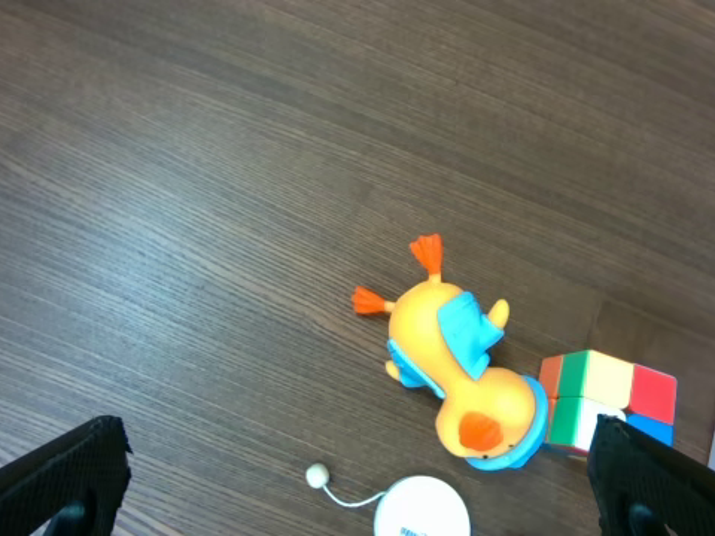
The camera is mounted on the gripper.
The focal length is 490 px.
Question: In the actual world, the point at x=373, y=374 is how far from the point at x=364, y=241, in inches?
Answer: About 3.2 in, straight-line.

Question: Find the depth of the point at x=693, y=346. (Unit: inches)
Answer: 12.0 in or so.

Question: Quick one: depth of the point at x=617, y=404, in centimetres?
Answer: 23.6 cm, roughly.

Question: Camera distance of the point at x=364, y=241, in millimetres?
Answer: 298 mm.

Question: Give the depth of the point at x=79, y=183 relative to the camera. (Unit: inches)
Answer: Roughly 11.3 in.

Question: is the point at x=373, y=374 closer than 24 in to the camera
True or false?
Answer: true

